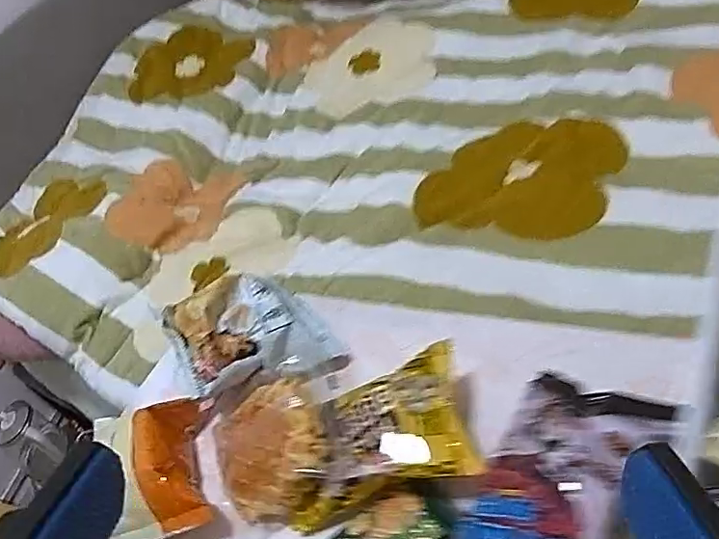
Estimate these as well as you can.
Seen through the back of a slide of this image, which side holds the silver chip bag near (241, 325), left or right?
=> Right
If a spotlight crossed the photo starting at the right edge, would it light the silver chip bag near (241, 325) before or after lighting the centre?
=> After
